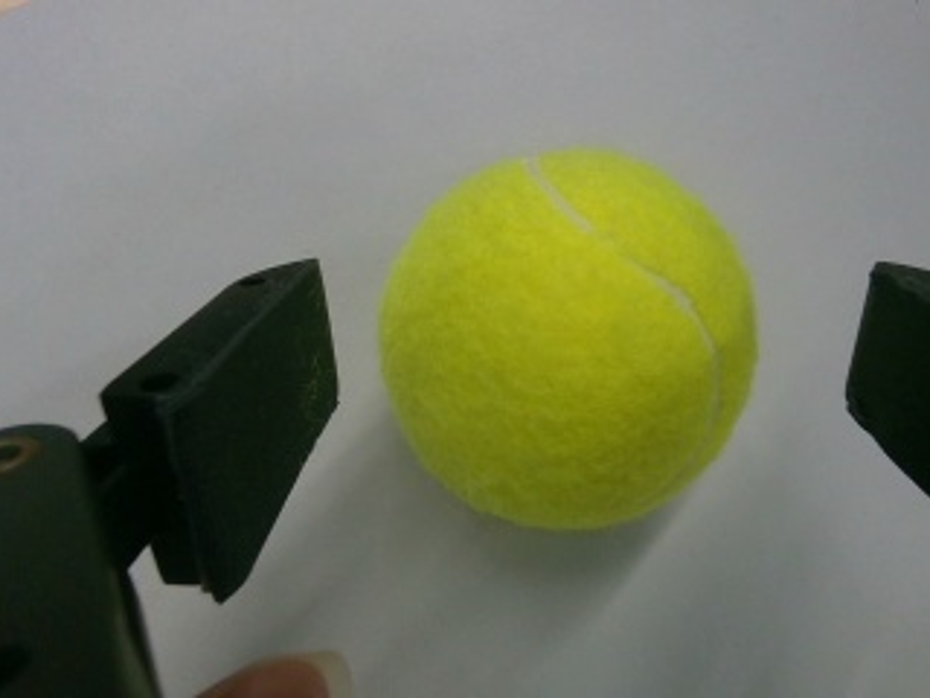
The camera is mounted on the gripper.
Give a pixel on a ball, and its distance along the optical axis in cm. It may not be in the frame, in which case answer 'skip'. (568,338), 8.5 centimeters
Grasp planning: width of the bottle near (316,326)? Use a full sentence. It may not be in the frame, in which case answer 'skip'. skip
